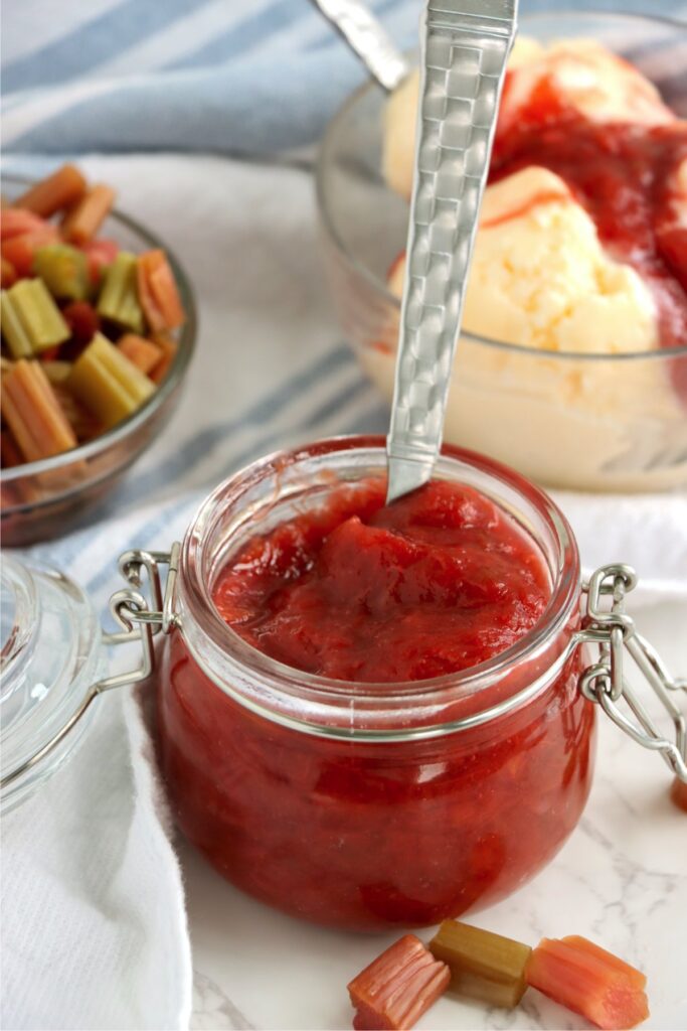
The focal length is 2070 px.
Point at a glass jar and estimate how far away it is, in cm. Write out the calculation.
Location: (370, 747)
Edges: (180, 578), (543, 863)
Size in pixels = √((543 − 180)² + (863 − 578)²) = 462 px
Real size ≈ 9.0 cm
Distance from the camera = focal length × real size ÷ size in pixels = 2070 × 9.0 ÷ 462 = 40.3 cm
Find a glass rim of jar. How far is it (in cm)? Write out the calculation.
Location: (368, 698)
Edges: (176, 605), (568, 624)
Size in pixels = √((568 − 176)² + (624 − 605)²) = 392 px
Real size ≈ 7.6 cm
Distance from the camera = focal length × real size ÷ size in pixels = 2070 × 7.6 ÷ 392 = 40.1 cm
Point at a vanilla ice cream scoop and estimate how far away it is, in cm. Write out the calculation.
Location: (526, 83)
Edges: (384, 132), (640, 72)
Size in pixels = √((640 − 384)² + (132 − 72)²) = 263 px
Real size ≈ 7.5 cm
Distance from the camera = focal length × real size ÷ size in pixels = 2070 × 7.5 ÷ 263 = 59.0 cm
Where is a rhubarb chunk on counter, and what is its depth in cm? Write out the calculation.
Location: (482, 963)
Edges: (437, 932), (524, 991)
Size in pixels = √((524 − 437)² + (991 − 932)²) = 105 px
Real size ≈ 2.1 cm
Distance from the camera = focal length × real size ÷ size in pixels = 2070 × 2.1 ÷ 105 = 41.4 cm
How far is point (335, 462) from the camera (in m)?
0.445
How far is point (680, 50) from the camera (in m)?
0.629
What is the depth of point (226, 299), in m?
0.676
